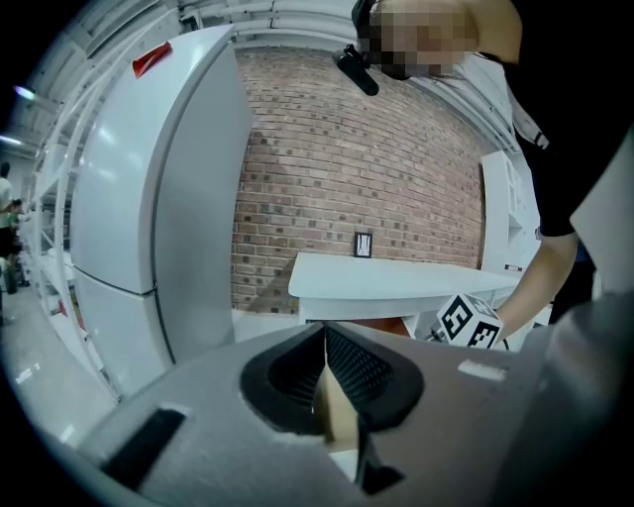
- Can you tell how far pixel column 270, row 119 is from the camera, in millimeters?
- 723 millimeters.
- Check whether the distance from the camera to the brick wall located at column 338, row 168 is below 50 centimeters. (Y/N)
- N.
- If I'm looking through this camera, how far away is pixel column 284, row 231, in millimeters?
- 814 millimeters.
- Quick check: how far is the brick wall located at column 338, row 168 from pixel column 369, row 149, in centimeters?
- 27.6 centimeters.
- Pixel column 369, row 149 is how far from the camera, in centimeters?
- 83.2 centimeters.
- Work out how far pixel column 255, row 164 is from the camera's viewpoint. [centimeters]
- 74.7 centimeters.
